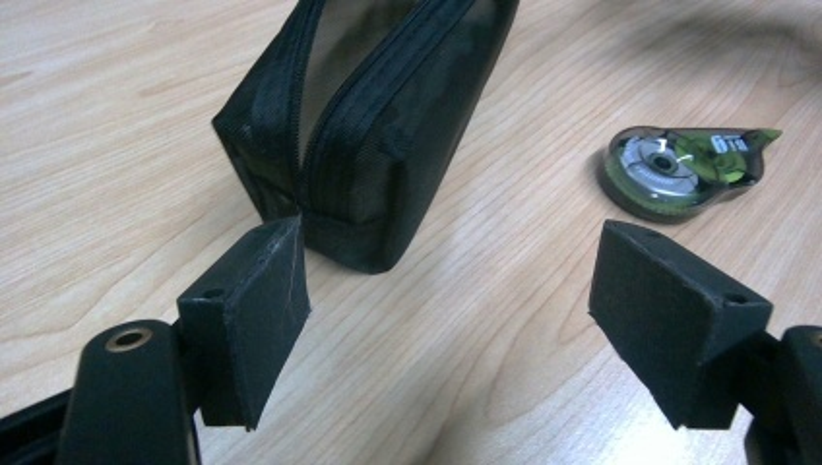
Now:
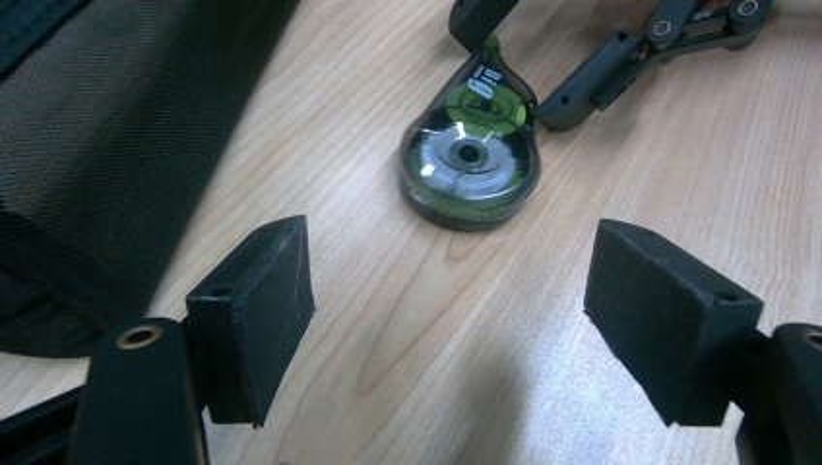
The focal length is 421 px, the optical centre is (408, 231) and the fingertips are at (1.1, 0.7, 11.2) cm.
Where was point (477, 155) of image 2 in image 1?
[669, 166]
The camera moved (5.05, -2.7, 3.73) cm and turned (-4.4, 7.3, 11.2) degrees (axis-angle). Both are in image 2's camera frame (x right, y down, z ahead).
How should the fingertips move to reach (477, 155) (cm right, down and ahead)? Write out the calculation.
Same point in image 1: (669, 166)
Lens distortion: small
Corrected for the turn = (669, 166) rotated by (4.4, -7.3, -11.2) degrees = (585, 95)
Disparity in x = 585 − 477 = 108 px
Pixels from centre = 585 − 408 = 177 px
Depth = (focal length × move right − pixels from centre × move ahead) / disparity = (421 × 5.05 − 177 × 3.73) / 108 = (2126.05 − 660.21) / 108 = 1465.84 / 108 = 13.6 cm
Right of the camera = (x − centre x) × depth / focal length = (477 − 408) × 13.6 / 421 = 2.2 cm
Down from the camera = (y − centre y) × depth / focal length = (155 − 231) × 13.6 / 421 = -2.5 cm
Offset = (right, down, depth) − fingertips = (2.2, -2.5, 13.6) − (1.1, 0.7, 11.2) = (1.1, -3.2, 2.4) cm
Between the fingers? no
